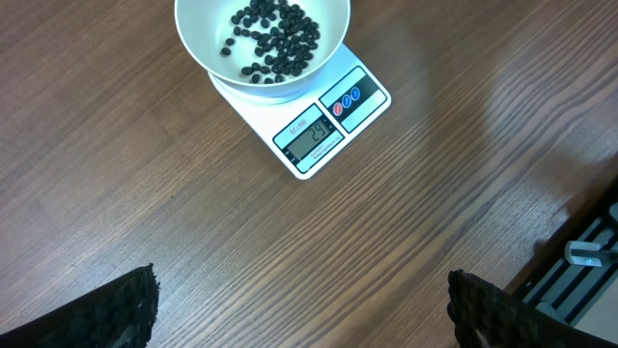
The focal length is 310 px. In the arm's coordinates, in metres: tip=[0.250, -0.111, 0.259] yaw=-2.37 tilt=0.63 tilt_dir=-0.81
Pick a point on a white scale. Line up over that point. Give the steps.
White scale: pixel (305, 127)
Spot straight below the gripper: (306, 243)
Offset right in the picture ≈ -0.003 m
Offset up in the picture ≈ 0.133 m
Picture right, in the arm's axes = (cos(yaw), sin(yaw)) = (cos(-2.37), sin(-2.37)) = (-0.717, -0.697)
Picture up, in the arm's axes = (-sin(yaw), cos(yaw)) = (0.697, -0.717)
Move = offset right × picture right + offset up × picture up = -0.003 × (-0.717, -0.697) + 0.133 × (0.697, -0.717) = (0.095, -0.093) m
New position = tip + move = (0.250, -0.111) + (0.095, -0.093) = (0.345, -0.204) m
Distance to move = √(0.095² + (-0.093)²) = 0.133 m
Lined up to begin with (within 0.02 m)? 0.133 ≥ 0.02, so no
